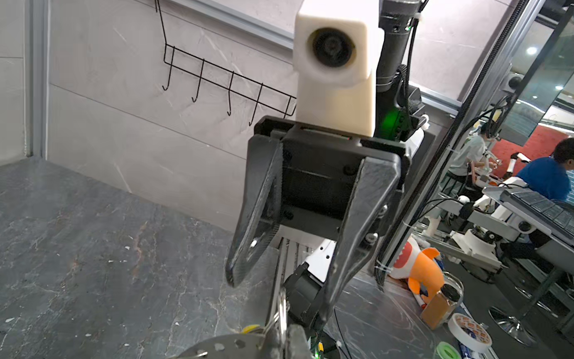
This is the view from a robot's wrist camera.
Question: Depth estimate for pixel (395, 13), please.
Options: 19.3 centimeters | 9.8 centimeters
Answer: 19.3 centimeters

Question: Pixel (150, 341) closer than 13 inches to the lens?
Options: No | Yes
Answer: No

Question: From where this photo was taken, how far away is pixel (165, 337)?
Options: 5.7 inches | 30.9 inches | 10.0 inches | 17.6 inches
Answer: 17.6 inches

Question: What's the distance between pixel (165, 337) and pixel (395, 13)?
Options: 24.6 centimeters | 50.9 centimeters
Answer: 50.9 centimeters

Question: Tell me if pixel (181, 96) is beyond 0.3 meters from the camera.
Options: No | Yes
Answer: Yes

